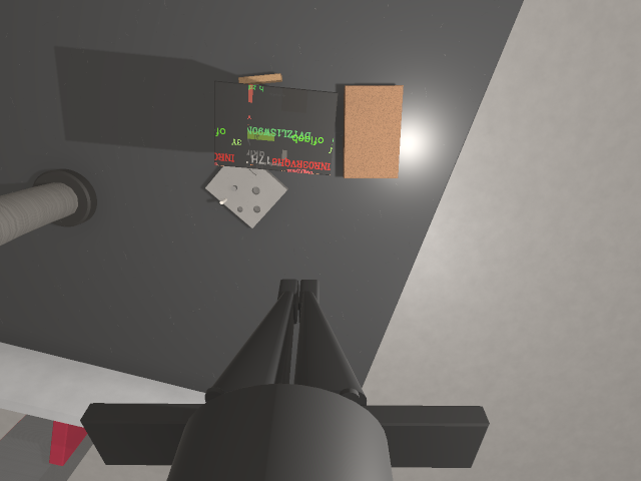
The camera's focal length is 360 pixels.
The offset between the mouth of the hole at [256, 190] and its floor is 1 centimetre.
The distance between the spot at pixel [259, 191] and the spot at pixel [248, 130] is 26 centimetres.
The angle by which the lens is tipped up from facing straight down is 18°.
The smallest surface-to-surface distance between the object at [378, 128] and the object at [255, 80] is 9 centimetres.
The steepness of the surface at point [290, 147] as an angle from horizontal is 0°.
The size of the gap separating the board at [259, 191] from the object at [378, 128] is 9 centimetres.
